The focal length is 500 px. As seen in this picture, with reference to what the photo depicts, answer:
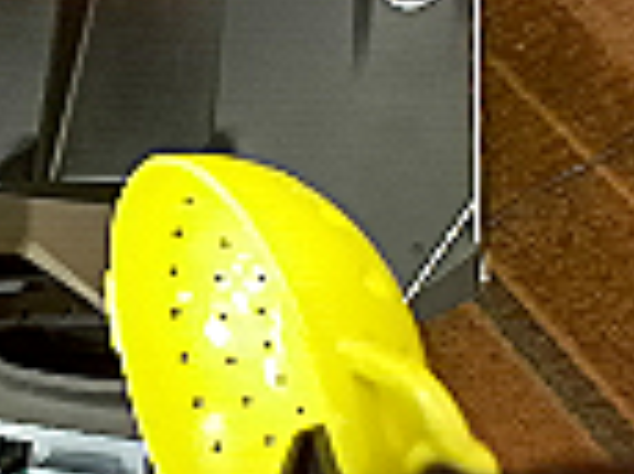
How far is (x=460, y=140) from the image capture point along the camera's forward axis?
396mm

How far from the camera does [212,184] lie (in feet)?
0.519

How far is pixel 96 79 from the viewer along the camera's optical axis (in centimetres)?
52.1

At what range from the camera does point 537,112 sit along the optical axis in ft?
2.212

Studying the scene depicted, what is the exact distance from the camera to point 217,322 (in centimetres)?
20.7

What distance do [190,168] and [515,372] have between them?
627 millimetres

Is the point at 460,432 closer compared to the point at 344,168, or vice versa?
the point at 460,432

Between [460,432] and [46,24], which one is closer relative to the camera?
[460,432]

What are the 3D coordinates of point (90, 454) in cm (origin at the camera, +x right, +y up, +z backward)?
(-20.0, -19.3, -43.5)

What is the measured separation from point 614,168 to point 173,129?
552 millimetres

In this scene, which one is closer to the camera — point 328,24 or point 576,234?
point 328,24

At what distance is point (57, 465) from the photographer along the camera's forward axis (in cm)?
43.7

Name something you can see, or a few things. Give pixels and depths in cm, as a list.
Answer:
- yellow perforated bowl (234, 344): 20.6 cm

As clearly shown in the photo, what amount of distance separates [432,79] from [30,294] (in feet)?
1.095

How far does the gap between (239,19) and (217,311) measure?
1.105ft

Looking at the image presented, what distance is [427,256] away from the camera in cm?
38.8

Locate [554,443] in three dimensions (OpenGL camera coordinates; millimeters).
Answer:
(310, -271, -668)

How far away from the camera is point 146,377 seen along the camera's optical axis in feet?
0.644
